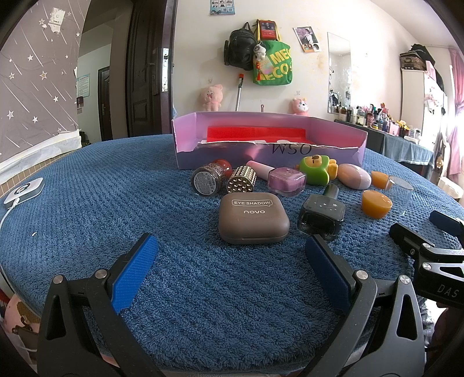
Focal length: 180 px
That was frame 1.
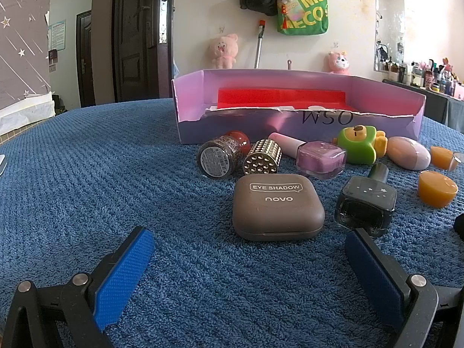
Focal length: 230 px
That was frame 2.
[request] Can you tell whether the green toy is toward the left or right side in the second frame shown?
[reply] right
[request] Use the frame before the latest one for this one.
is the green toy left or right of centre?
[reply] right
